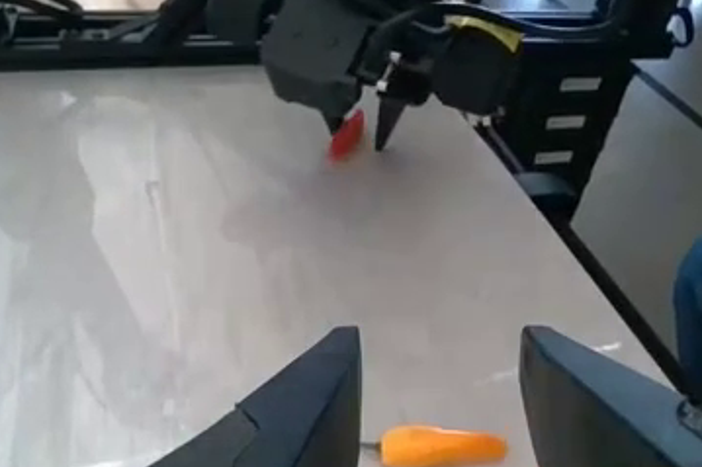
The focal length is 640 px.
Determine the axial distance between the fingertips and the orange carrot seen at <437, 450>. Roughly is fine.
Around 12 centimeters to go.
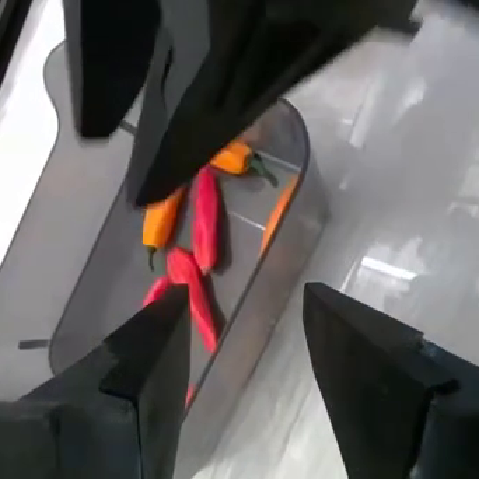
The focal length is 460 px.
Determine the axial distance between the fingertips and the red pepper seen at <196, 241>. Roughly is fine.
Around 13 centimeters to go.
